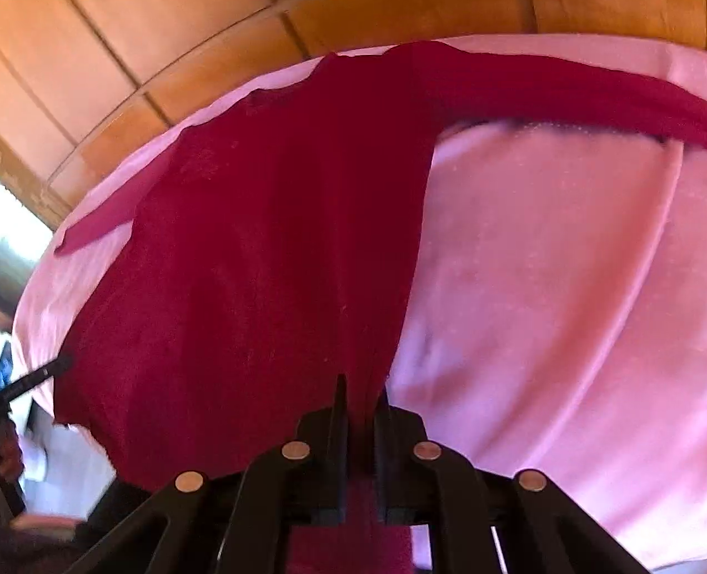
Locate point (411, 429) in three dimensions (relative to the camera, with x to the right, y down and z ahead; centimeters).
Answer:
(1.6, 3.8, 8.6)

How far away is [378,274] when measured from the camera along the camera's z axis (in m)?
0.158

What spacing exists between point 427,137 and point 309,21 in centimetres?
45.8

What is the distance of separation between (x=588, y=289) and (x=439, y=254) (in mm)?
89

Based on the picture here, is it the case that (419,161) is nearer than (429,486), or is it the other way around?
(429,486)

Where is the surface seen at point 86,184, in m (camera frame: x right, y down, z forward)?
(-1.000, -0.398, 0.950)

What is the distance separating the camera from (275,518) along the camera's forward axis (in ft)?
0.173

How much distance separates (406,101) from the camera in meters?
0.257

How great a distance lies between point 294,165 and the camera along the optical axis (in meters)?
0.260

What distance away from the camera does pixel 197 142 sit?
0.393m

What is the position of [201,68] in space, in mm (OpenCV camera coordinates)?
(-326, -478, 577)

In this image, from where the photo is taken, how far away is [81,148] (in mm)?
784

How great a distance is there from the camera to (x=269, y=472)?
0.066 meters

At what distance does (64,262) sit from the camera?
1.790ft

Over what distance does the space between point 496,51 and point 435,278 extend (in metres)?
0.335

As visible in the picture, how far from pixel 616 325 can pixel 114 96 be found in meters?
1.034

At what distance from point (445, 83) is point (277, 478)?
30.0 cm

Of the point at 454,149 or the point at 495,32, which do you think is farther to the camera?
the point at 495,32

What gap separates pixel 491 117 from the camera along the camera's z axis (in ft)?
0.801

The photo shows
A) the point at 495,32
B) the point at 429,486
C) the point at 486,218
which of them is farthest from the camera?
the point at 495,32

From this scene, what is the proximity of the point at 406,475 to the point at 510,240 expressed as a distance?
157 mm

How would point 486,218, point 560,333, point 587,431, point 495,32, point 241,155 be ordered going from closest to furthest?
point 587,431 < point 560,333 < point 486,218 < point 241,155 < point 495,32

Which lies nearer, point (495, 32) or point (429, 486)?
point (429, 486)
